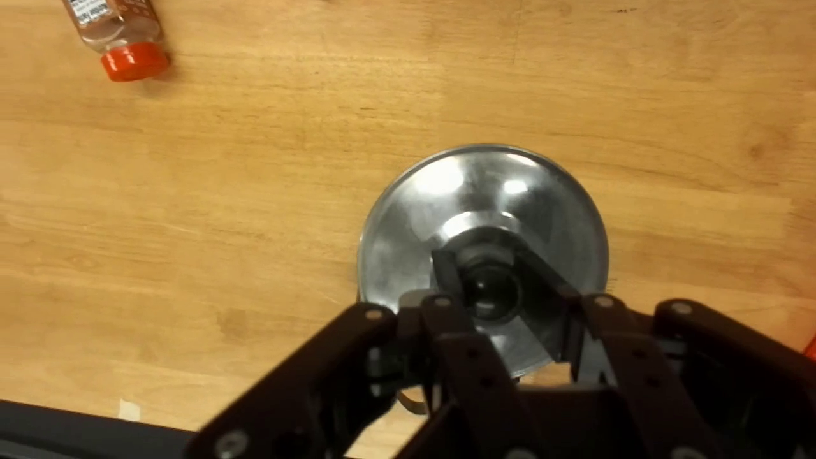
<question>In the real world, how wide is the lid near (134, 61) in mm?</question>
<answer>28</answer>
<question>Depth reading at the lid near (134, 61) in mm?</question>
<answer>346</answer>
